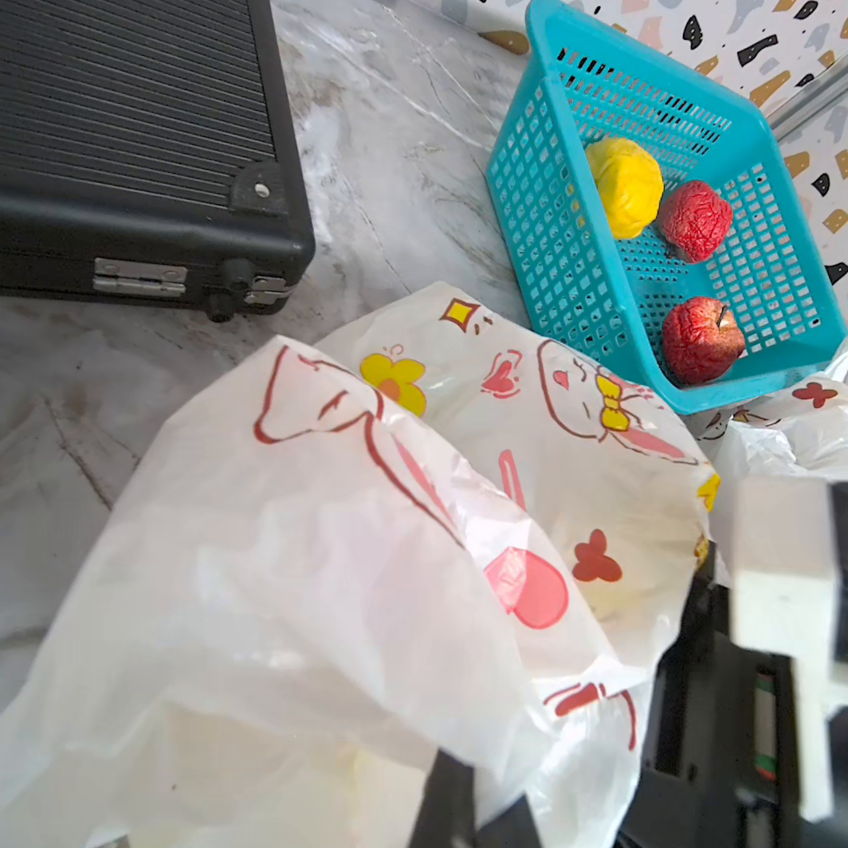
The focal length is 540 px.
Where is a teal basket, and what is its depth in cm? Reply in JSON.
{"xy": [602, 288], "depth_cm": 32.0}
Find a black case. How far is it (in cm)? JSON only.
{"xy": [2, 122], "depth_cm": 18.0}
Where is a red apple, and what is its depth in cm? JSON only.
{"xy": [704, 338], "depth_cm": 45.1}
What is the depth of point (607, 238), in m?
0.300
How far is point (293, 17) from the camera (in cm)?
33.9
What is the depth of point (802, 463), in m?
0.356
